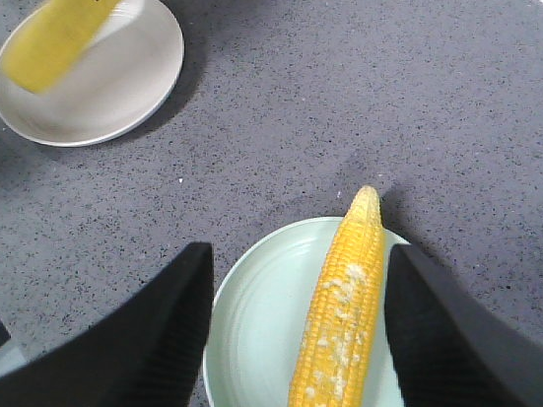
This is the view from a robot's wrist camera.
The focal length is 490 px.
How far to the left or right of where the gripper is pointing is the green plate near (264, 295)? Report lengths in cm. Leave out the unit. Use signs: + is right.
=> -2.8
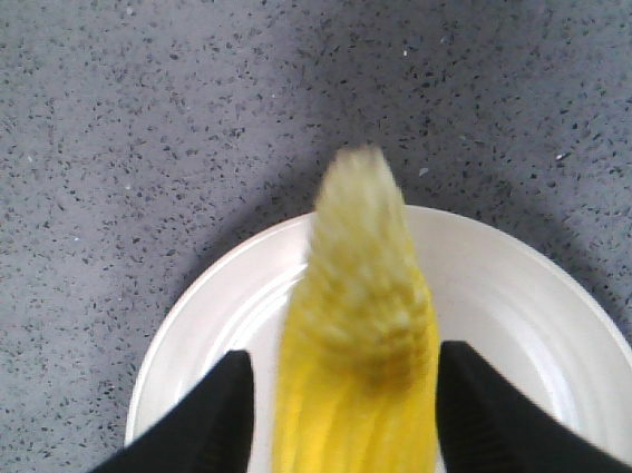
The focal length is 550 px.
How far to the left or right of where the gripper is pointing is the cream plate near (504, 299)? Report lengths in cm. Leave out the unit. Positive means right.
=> +5.8
